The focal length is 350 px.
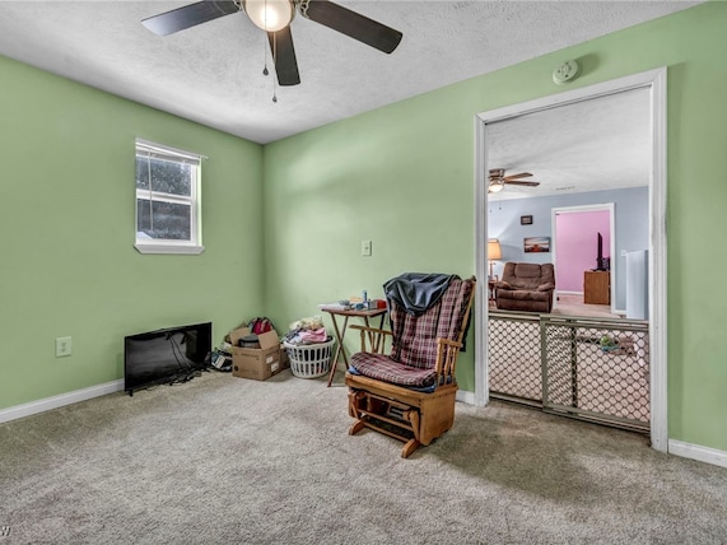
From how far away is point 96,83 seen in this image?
8.15ft

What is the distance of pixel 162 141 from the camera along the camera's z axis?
2.99 metres

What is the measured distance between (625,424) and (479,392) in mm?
837

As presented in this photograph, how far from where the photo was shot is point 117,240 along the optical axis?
8.90 feet

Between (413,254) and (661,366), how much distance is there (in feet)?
5.36

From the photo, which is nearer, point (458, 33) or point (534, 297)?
point (458, 33)

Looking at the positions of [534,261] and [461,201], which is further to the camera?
[534,261]

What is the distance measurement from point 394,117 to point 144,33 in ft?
5.93

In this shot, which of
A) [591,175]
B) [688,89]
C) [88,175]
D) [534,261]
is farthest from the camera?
[534,261]

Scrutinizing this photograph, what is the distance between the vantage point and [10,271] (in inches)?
85.7

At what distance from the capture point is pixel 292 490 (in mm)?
1574

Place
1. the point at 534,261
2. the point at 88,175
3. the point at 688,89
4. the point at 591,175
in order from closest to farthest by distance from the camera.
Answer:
the point at 688,89 < the point at 88,175 < the point at 591,175 < the point at 534,261

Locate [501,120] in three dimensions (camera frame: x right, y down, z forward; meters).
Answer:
(0.95, -1.06, 2.52)

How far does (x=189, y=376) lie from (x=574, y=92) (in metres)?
3.57

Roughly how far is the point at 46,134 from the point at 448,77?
2.83m

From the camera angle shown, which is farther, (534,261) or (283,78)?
(534,261)

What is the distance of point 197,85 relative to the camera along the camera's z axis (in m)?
2.57

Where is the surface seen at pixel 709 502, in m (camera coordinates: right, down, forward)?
(1.46, 0.97, 1.57)

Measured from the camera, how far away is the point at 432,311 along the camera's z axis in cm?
247

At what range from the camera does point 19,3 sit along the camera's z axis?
171 cm

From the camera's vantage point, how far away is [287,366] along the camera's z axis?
3.39m

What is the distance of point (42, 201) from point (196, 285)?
4.26 ft

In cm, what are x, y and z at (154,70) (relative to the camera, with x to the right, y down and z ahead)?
(-143, -138, 235)
